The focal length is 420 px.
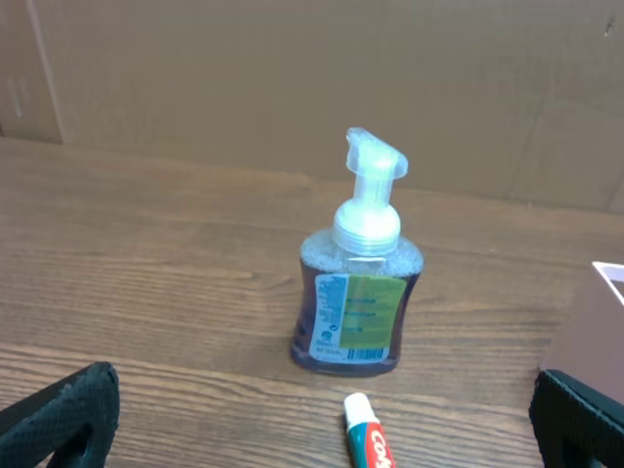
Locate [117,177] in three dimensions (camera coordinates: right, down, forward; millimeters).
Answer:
(-256, -75, 566)

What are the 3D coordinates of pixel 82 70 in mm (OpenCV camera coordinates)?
(-307, -219, 575)

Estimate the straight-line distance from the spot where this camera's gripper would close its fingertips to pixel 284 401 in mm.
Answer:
212

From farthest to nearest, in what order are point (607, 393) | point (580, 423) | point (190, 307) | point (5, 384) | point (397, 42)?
point (397, 42), point (190, 307), point (5, 384), point (607, 393), point (580, 423)

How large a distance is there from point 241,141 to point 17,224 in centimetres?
28.5

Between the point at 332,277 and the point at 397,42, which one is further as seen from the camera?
the point at 397,42

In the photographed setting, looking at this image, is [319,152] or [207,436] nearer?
[207,436]

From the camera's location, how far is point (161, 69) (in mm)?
562

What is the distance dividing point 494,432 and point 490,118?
0.412 m

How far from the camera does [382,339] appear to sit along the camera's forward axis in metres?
0.295

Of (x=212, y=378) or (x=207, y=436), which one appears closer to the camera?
(x=207, y=436)

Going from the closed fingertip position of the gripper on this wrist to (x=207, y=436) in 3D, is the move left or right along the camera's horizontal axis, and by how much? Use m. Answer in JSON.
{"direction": "left", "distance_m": 0.068}

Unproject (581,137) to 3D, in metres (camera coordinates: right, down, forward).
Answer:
(0.363, -0.130, 0.549)

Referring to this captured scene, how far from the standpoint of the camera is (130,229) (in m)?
0.463

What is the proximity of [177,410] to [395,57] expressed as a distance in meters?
0.459

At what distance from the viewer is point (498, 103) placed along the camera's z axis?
0.539 m

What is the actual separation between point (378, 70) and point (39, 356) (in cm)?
46.7

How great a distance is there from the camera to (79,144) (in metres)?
0.634

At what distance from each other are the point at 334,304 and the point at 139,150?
0.473 metres

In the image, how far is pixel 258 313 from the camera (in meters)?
0.363

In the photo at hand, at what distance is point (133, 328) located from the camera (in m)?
0.338

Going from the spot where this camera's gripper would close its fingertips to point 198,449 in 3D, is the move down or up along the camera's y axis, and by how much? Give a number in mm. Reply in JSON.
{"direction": "down", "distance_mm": 96}

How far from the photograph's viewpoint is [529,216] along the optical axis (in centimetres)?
56.4

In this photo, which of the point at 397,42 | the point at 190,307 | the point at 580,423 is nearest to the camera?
the point at 580,423

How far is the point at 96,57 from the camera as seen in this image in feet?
1.849

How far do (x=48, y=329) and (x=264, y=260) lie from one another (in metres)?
0.190

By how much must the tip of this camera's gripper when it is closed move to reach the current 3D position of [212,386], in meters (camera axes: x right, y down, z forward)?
(-0.072, 0.072, 0.201)
